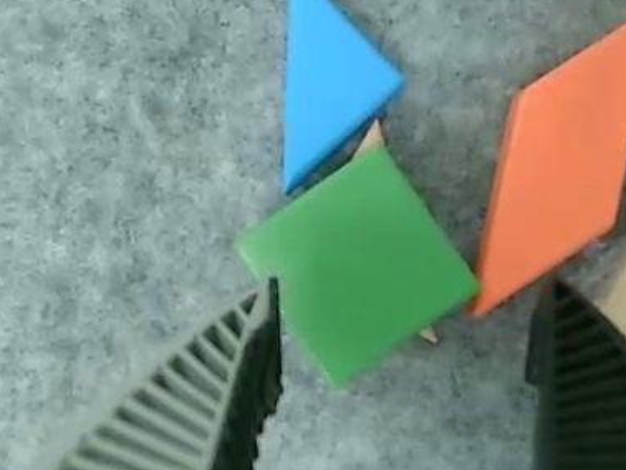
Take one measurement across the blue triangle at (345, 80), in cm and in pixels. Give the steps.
Physical size ≈ 2.2 cm
Opposite edges: (285, 78), (402, 82)
Size in pixels = √((402 - 285)² + (82 - 78)²) = 117 px
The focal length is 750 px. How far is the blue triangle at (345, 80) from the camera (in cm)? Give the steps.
Distance = focal length × physical size / size in pixels = 750 × 2.2 / 117 = 14.1 cm
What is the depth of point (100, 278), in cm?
14.6
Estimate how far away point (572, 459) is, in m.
0.083
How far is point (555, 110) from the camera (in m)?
0.141
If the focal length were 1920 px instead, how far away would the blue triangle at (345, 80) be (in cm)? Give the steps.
Distance = focal length × physical size / size in pixels = 1920 × 2.2 / 117 = 36.1 cm
